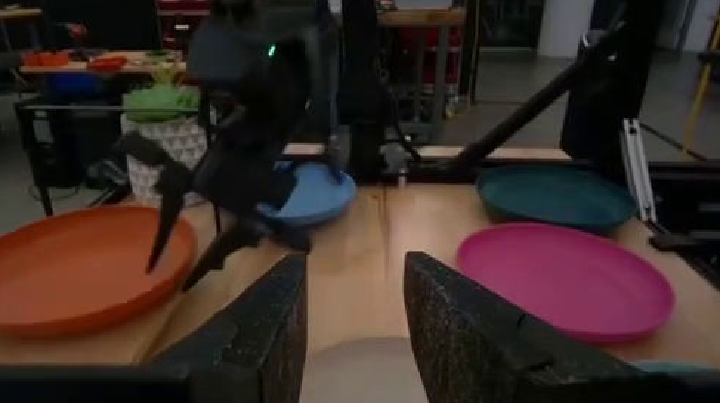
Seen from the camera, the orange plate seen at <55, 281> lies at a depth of 44.6 centimeters.
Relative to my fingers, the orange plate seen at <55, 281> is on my left.
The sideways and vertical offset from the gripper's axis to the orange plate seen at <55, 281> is 25.9 centimeters to the left and 17.3 centimeters down.
